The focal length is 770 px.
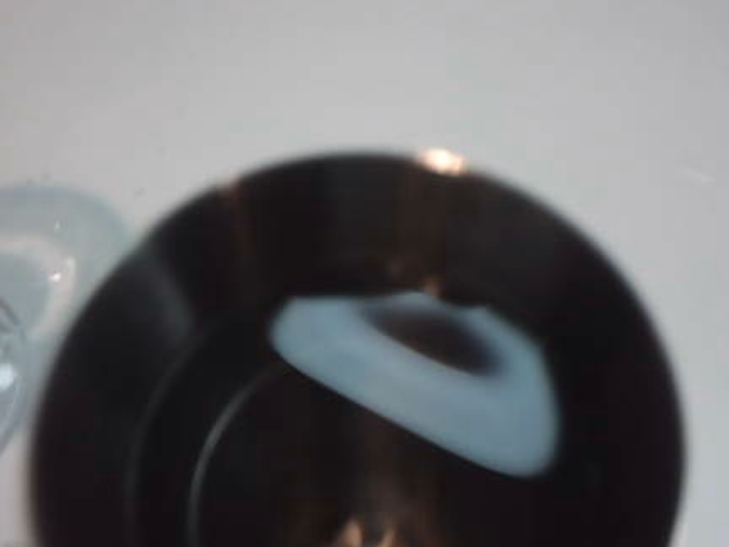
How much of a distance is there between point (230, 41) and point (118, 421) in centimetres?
15.0

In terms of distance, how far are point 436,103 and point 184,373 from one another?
0.406 ft

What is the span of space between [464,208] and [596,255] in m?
0.040

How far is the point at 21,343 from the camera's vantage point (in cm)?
19.7

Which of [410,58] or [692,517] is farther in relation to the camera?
[410,58]

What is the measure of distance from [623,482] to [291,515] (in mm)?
75

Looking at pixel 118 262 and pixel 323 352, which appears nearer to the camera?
pixel 323 352

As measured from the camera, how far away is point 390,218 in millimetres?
223

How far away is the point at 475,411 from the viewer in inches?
7.26

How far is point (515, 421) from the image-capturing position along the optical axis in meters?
0.183

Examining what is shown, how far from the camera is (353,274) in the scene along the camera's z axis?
0.208m

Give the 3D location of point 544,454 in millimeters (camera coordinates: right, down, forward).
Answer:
(42, 42, 178)

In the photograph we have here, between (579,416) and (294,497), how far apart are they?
7.0 centimetres

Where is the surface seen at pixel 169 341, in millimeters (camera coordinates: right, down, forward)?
(-50, 18, 198)

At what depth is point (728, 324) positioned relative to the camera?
200mm

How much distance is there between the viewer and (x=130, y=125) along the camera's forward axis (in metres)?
0.249

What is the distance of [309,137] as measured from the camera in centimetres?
24.5

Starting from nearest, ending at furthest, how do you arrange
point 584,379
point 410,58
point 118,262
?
point 584,379 → point 118,262 → point 410,58

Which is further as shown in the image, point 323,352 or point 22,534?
point 323,352

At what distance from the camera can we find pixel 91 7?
28.9 cm

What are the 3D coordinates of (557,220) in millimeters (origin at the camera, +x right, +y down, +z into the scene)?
(56, -16, 223)

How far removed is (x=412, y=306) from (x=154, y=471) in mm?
75

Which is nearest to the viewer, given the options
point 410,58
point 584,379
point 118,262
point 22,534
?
point 22,534
